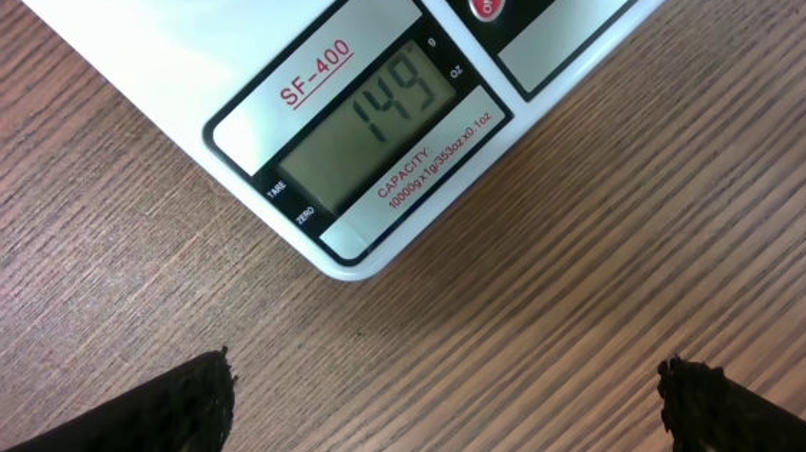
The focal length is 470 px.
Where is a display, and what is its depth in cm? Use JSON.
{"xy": [364, 132], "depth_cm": 13.0}
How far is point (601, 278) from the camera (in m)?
0.170
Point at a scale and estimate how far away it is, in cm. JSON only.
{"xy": [345, 77], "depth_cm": 12.5}
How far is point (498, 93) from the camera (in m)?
0.136
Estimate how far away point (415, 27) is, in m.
0.126
